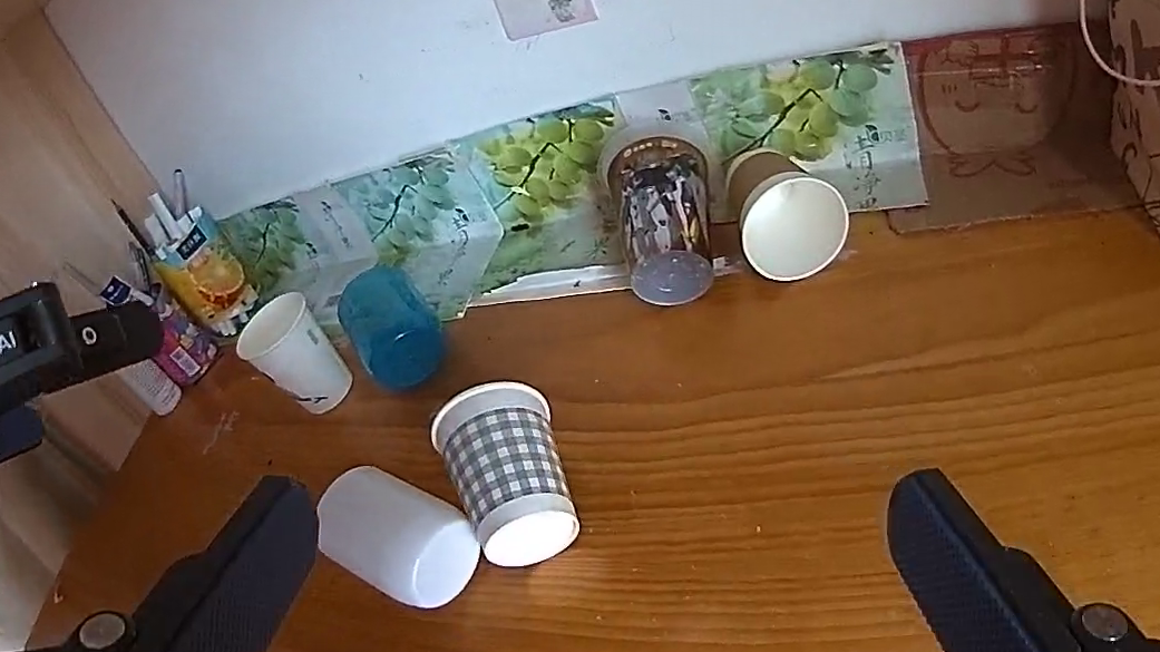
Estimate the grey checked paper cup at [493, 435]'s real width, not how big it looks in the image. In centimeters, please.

5.8 cm.

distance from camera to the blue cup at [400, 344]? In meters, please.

0.487 m.

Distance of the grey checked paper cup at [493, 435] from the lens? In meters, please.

0.355 m.

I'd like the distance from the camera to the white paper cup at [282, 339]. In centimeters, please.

48.5 cm.

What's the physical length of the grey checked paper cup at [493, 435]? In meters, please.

0.101 m.

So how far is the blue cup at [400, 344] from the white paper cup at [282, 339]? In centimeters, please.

9.7 cm.

